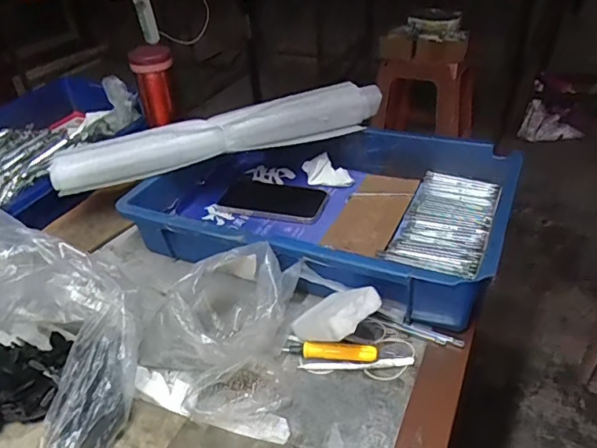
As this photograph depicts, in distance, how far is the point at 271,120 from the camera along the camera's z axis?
2.087 feet

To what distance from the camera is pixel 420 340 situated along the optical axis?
477 mm

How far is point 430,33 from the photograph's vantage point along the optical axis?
1.39m

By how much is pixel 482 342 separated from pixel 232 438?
881 millimetres

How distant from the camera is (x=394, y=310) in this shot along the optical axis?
1.585 ft

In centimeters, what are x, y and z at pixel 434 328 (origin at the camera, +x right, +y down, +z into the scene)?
(13.3, 10.3, 48.1)

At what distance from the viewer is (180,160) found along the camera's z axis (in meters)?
0.61

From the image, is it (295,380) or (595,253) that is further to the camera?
(595,253)

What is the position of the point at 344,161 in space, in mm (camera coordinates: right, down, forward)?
(67, -90, 712)

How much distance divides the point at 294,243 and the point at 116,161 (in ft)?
0.85

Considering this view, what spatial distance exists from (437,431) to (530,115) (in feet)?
5.21

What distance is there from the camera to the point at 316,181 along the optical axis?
700 mm

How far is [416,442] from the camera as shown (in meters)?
0.40

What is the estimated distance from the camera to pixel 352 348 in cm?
45.9

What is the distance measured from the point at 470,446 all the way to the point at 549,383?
23.6 centimetres

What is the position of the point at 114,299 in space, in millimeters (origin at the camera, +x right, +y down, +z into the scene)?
(-161, 66, 430)

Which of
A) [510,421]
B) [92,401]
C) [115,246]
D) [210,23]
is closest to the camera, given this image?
[92,401]

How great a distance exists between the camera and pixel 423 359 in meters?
0.45

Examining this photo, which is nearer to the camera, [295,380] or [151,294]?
[295,380]

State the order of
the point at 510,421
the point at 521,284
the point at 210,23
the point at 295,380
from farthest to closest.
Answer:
the point at 210,23
the point at 521,284
the point at 510,421
the point at 295,380

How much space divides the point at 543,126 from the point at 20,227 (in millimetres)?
1716

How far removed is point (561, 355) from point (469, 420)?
27.6 centimetres

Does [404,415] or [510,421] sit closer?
[404,415]
